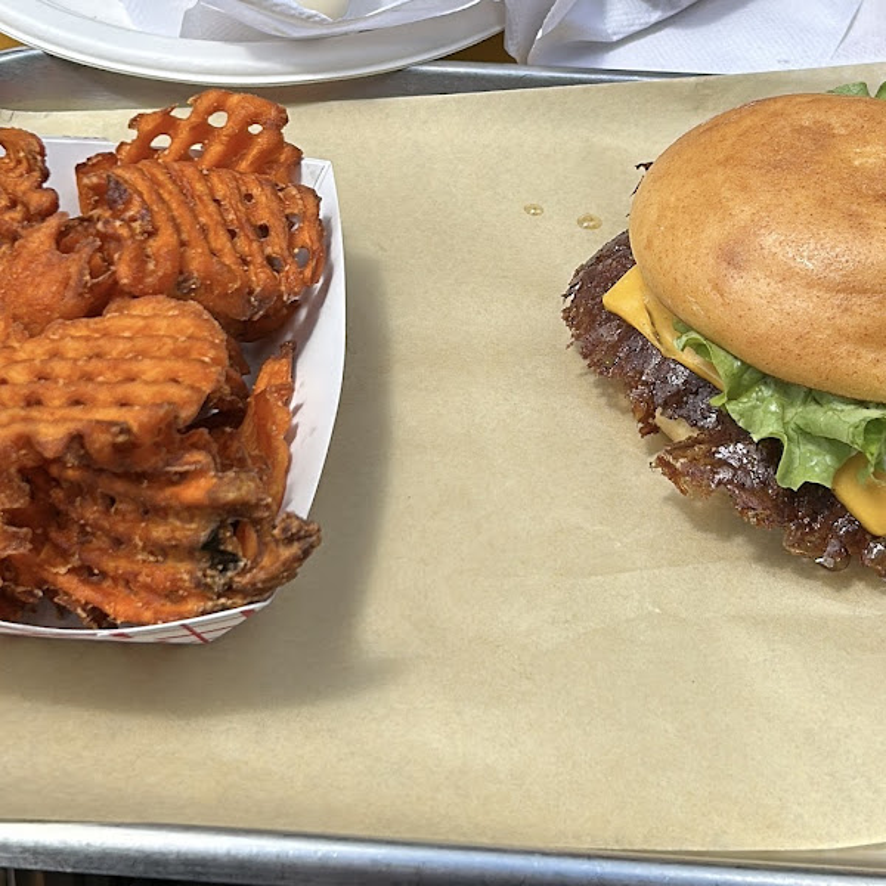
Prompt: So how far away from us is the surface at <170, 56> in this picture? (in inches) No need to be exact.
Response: 24

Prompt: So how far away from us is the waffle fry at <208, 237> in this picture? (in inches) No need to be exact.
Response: 18

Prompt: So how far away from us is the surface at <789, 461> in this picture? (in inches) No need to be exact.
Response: 18

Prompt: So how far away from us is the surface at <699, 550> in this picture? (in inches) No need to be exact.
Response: 19

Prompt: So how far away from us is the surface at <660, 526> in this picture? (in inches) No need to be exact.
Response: 19

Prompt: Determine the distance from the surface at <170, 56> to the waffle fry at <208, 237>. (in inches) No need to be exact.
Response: 6

